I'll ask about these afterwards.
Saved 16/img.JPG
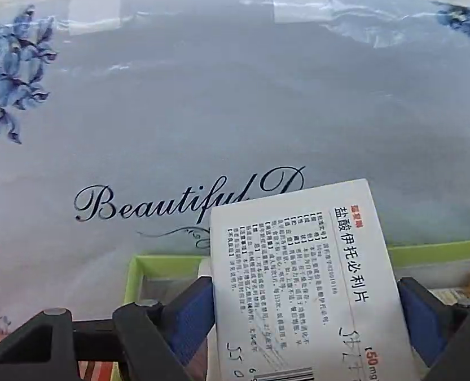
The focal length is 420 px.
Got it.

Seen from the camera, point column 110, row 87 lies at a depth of 212 mm.
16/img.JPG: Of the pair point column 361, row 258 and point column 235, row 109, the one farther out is point column 235, row 109.
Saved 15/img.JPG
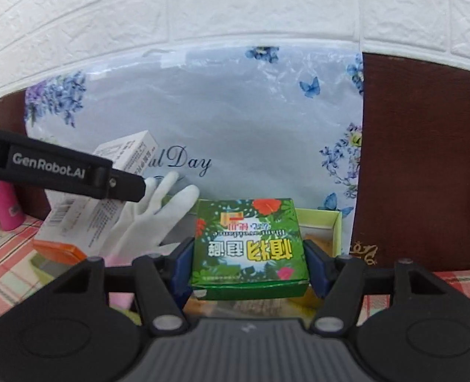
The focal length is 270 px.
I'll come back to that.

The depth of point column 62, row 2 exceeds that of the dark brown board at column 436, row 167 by 44 mm.
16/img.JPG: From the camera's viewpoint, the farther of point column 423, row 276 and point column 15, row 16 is point column 423, row 276.
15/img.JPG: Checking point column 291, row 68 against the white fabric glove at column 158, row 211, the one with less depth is point column 291, row 68.
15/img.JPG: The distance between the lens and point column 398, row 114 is 218 mm.
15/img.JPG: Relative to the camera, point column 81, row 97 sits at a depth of 300 mm.
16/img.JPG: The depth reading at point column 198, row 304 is 136 mm.
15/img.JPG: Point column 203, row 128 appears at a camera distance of 275 mm.
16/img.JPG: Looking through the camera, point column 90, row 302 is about 300 mm away.
